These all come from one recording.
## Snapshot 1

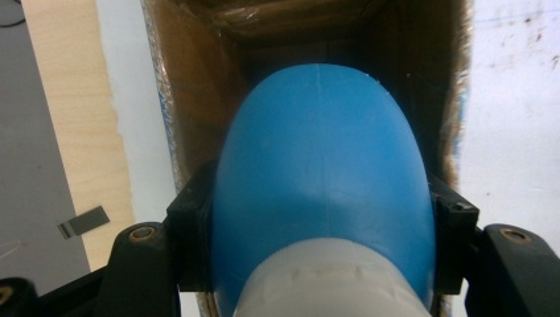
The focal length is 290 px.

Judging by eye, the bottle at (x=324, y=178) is 68 mm from the camera.
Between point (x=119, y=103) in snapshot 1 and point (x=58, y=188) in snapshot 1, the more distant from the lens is point (x=58, y=188) in snapshot 1.
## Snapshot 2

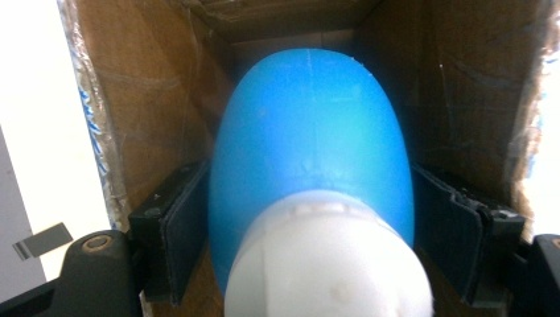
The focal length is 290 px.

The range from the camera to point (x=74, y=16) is 61 mm.
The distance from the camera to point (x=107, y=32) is 70 mm.
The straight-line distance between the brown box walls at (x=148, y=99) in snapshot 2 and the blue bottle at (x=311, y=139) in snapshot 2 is 52 mm.
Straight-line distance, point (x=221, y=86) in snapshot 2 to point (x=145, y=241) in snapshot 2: 119 mm.
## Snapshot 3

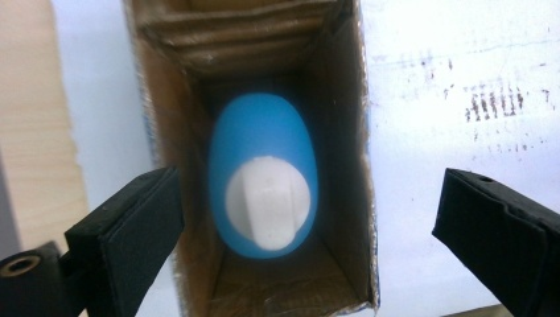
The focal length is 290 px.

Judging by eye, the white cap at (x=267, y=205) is 108 mm from the camera.
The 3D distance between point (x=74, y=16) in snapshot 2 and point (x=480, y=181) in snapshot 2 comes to 100 mm.
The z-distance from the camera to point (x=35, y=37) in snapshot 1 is 285 mm.
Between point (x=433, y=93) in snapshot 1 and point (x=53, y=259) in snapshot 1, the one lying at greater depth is point (x=53, y=259) in snapshot 1.
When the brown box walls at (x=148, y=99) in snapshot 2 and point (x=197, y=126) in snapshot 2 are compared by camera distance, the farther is point (x=197, y=126) in snapshot 2.
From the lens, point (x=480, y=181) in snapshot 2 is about 70 mm away.
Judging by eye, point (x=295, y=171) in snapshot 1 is 69 mm from the camera.
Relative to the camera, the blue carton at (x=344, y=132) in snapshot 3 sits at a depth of 158 mm.
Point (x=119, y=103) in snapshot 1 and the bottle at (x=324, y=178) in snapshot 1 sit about 280 mm from each other.
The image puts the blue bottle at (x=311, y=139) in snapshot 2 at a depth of 67 mm.
